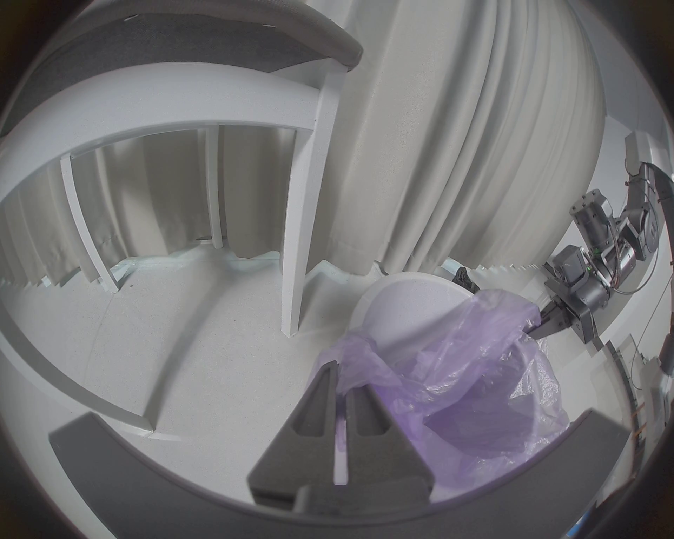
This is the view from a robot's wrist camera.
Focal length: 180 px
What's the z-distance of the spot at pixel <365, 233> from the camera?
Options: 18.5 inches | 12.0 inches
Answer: 18.5 inches
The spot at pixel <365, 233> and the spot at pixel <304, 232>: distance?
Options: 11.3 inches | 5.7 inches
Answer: 11.3 inches
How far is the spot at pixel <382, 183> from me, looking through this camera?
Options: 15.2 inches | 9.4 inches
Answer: 15.2 inches
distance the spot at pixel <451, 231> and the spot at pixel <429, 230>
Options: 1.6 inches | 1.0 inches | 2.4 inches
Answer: 2.4 inches
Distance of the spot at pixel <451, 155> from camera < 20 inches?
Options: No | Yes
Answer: Yes
